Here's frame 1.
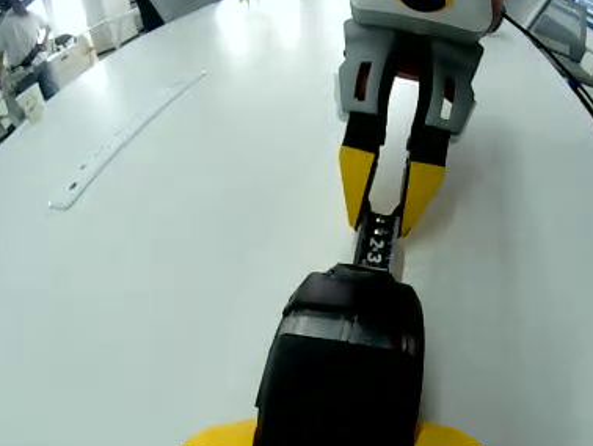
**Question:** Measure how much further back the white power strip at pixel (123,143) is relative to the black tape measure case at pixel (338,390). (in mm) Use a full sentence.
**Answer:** Relative to the camera, the white power strip at pixel (123,143) is deeper than the black tape measure case at pixel (338,390) by 283 mm.

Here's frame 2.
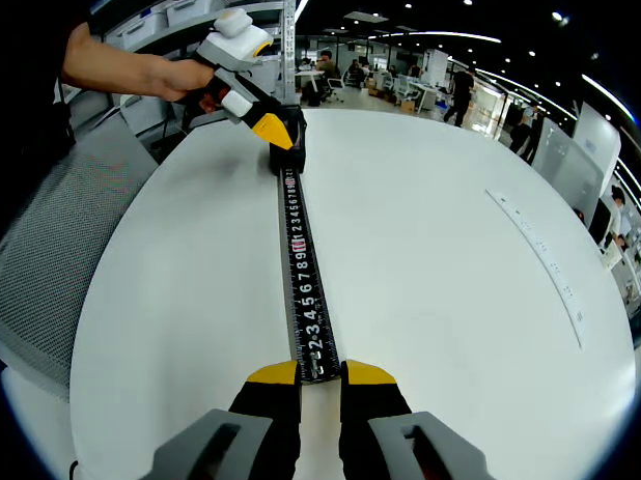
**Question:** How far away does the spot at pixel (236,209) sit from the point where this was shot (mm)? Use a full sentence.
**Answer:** The spot at pixel (236,209) sits 218 mm from the camera.

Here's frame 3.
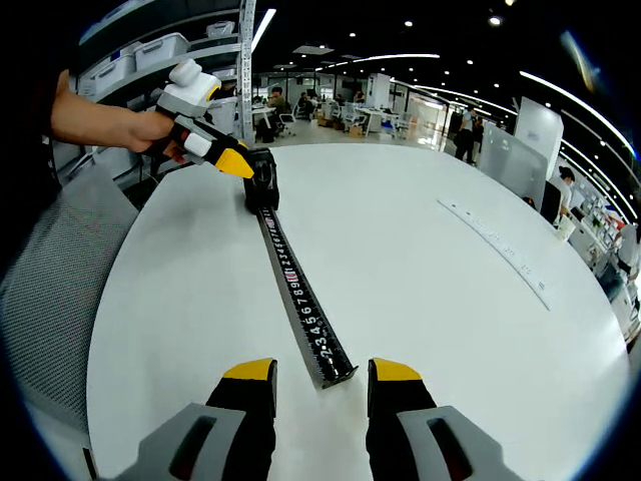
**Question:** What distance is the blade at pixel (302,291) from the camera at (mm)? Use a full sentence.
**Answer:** The blade at pixel (302,291) has a depth from the camera of 177 mm.

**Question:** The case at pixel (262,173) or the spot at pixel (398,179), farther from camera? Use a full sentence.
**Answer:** From the camera's viewpoint, the farther of the case at pixel (262,173) and the spot at pixel (398,179) is the spot at pixel (398,179).

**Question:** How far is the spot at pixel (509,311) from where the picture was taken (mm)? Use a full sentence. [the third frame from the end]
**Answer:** The distance between the camera and the spot at pixel (509,311) comes out to 163 mm.

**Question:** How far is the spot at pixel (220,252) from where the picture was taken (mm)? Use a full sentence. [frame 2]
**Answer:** The depth at the spot at pixel (220,252) is 178 mm.

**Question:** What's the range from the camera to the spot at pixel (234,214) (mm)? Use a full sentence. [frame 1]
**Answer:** The depth of the spot at pixel (234,214) is 243 mm.

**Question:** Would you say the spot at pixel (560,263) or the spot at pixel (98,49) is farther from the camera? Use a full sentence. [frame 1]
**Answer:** Of the spot at pixel (560,263) and the spot at pixel (98,49), the one sitting further away is the spot at pixel (98,49).

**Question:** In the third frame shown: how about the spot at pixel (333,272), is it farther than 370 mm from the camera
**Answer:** No.

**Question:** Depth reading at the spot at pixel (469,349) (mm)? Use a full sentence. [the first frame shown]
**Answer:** The depth of the spot at pixel (469,349) is 153 mm.

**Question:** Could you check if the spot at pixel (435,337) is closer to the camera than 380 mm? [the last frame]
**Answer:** Yes.

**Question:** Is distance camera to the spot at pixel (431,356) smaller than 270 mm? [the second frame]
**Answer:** Yes.

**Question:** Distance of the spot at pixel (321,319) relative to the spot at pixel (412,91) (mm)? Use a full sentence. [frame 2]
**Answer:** The 3D distance between the spot at pixel (412,91) and the spot at pixel (321,319) comes to 4824 mm.

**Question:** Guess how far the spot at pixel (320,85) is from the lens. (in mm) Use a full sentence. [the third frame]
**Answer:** The estimated depth of the spot at pixel (320,85) from the camera is 4324 mm.

